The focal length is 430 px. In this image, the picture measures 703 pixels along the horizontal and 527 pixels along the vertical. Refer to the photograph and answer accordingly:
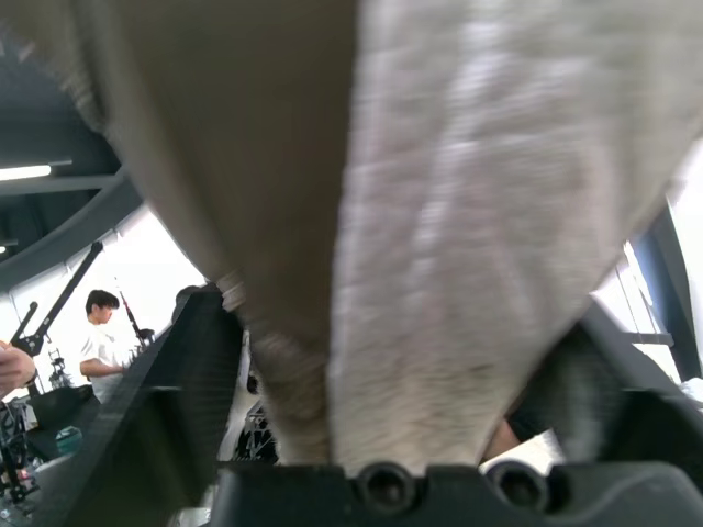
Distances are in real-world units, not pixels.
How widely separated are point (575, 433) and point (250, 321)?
0.06m

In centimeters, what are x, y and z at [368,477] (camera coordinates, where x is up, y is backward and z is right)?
(-2.6, -5.3, 0.2)

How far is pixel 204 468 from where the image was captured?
7.1 centimetres

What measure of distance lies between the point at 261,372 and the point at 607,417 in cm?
5.8

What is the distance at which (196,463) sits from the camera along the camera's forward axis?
69mm

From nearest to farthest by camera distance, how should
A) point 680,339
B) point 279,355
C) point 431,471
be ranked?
point 431,471 → point 279,355 → point 680,339

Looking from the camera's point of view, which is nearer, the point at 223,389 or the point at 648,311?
the point at 223,389

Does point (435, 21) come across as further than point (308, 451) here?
No

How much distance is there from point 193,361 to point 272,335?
13mm

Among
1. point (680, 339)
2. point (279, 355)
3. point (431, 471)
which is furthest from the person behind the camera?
point (680, 339)

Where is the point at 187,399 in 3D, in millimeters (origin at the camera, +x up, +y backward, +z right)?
(-21, -65, -26)

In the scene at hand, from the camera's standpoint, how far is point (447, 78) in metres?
0.06

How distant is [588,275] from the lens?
0.07m

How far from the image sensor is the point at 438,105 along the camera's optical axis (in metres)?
0.06

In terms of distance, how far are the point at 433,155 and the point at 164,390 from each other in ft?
0.17

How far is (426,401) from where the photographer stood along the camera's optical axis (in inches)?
3.01

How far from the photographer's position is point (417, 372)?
2.83 inches

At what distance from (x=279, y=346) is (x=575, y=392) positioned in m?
0.05

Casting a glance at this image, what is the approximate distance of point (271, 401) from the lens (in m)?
0.08

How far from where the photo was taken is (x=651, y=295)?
0.93 metres

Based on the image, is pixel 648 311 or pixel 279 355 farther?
pixel 648 311

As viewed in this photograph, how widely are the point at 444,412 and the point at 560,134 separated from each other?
0.166 feet

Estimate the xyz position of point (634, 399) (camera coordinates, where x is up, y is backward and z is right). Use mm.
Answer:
(-20, -63, 41)
